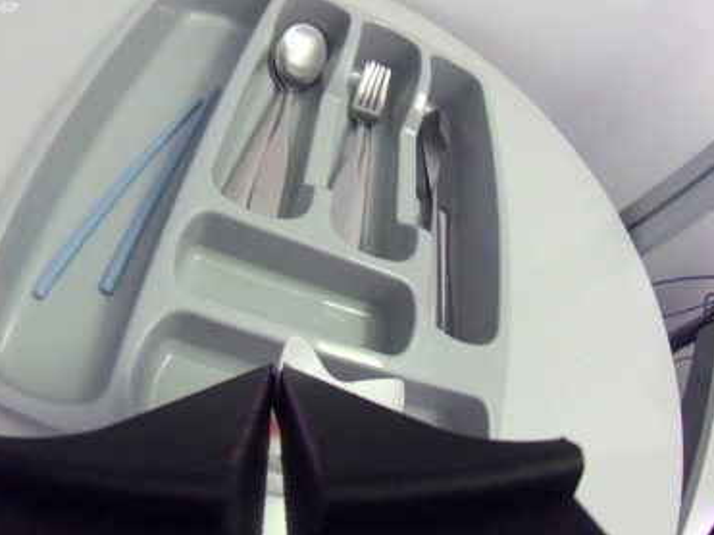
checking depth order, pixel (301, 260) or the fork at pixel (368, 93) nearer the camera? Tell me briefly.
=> It's pixel (301, 260).
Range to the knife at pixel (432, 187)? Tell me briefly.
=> 339 millimetres, roughly.
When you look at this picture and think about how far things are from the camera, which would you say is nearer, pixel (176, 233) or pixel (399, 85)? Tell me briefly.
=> Pixel (176, 233), it seems.
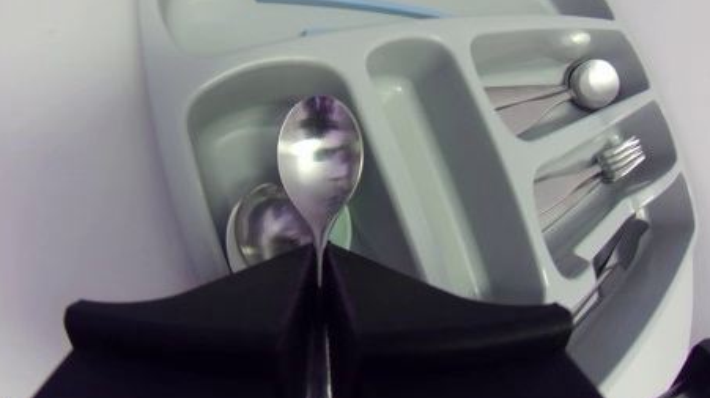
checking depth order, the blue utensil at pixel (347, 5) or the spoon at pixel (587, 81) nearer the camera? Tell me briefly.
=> It's the blue utensil.
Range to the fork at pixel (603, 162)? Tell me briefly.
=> 227 millimetres, roughly.
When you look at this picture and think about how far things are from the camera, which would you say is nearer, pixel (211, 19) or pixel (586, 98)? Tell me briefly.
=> Pixel (211, 19), it seems.
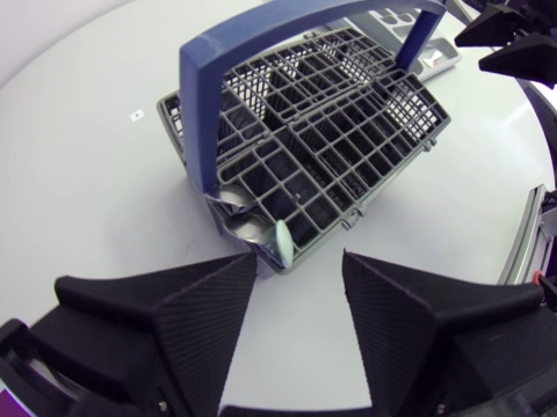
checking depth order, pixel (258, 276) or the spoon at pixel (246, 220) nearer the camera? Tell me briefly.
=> It's the spoon at pixel (246, 220).
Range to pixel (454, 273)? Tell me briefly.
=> 280 millimetres, roughly.
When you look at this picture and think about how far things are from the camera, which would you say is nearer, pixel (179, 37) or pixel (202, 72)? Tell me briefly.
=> Pixel (202, 72), it seems.
